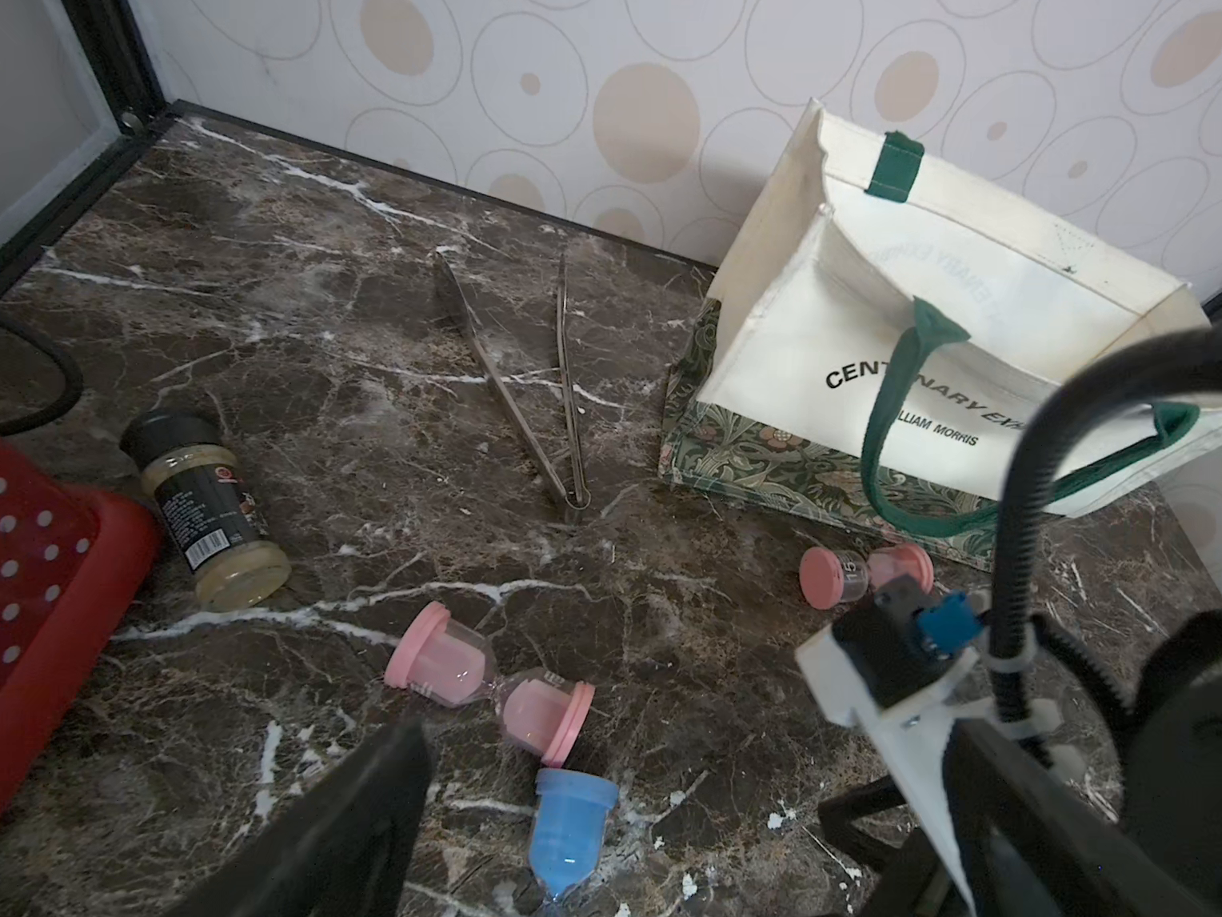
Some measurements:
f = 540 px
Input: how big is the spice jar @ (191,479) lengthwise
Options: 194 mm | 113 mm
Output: 113 mm
